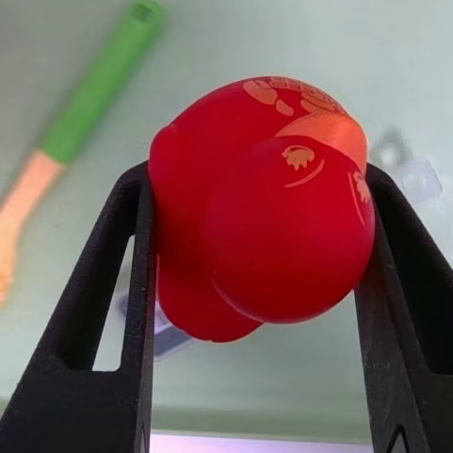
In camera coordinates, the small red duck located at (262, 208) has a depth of 3 inches.
